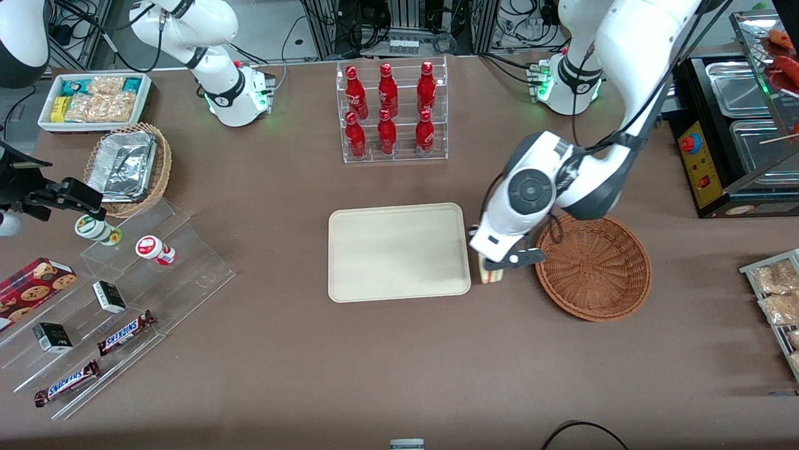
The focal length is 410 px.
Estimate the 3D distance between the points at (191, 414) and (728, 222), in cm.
148.2
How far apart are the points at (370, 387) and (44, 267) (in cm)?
78.2
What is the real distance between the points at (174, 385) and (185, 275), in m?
0.282
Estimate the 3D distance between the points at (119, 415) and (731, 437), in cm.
143.7
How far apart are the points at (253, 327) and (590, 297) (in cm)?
86.8
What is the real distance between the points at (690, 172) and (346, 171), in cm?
99.8
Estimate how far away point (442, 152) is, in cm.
123.3
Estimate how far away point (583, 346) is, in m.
1.006
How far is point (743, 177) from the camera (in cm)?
100.9
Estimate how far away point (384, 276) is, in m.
1.094
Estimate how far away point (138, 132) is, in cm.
122.1
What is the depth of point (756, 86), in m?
1.152
